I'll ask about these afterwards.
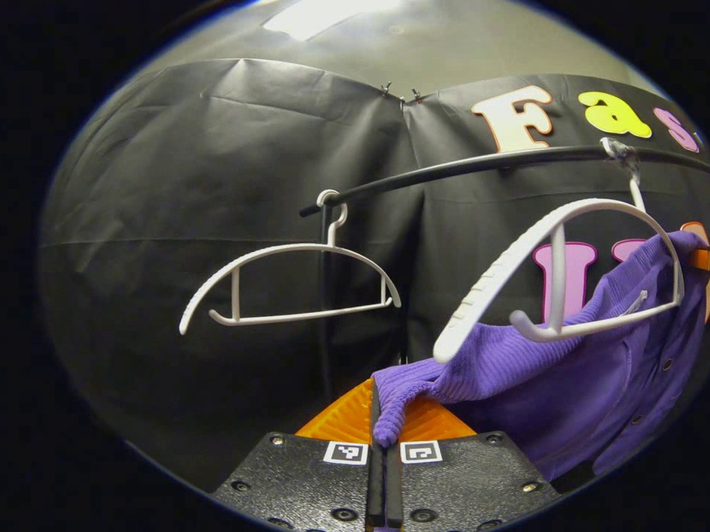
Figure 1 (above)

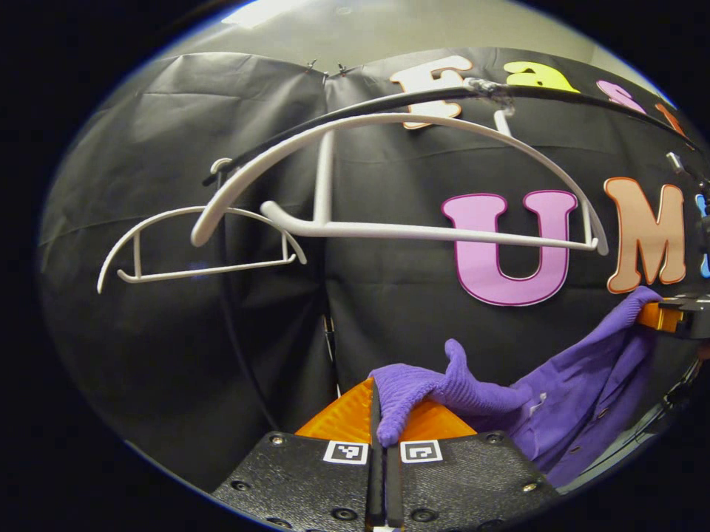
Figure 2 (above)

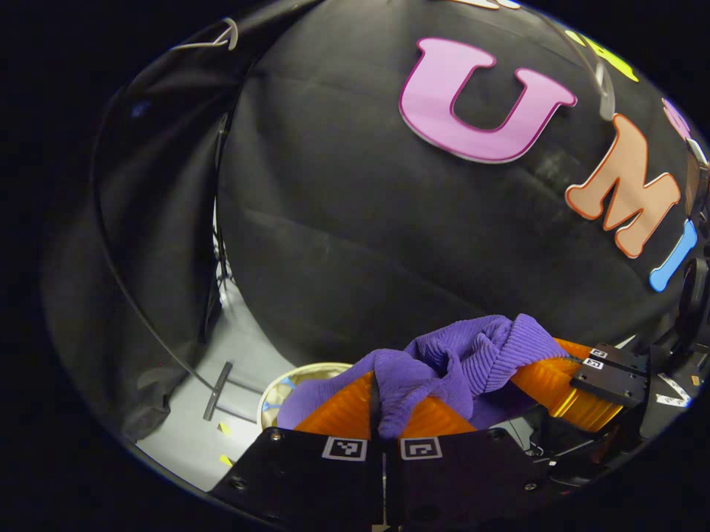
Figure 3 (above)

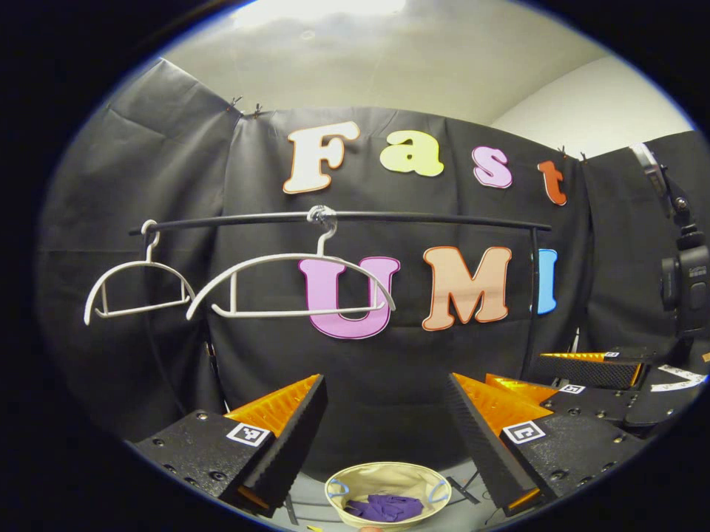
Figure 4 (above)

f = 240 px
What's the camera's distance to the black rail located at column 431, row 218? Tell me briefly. 36.4 centimeters.
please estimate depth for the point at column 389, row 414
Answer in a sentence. It's about 62.5 centimeters away.
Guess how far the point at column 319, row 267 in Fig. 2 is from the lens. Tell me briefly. Depth: 67.5 centimeters.
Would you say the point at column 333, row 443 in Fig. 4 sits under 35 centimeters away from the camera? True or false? false
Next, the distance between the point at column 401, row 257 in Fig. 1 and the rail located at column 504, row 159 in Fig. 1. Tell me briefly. Looks like 43.2 centimeters.
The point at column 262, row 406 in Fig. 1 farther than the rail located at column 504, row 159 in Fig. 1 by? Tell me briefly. Just about 19.9 centimeters.
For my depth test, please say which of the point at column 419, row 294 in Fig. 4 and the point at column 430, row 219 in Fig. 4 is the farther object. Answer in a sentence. The point at column 419, row 294 in Fig. 4 sits farther back.
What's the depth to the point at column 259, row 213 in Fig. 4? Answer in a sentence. That's 67.0 centimeters.
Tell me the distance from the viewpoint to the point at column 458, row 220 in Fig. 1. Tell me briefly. About 56.7 centimeters from the camera.
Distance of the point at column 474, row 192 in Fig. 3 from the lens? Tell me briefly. Around 35.9 centimeters.
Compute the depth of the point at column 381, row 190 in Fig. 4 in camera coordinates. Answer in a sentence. I'd say 68.3 centimeters.
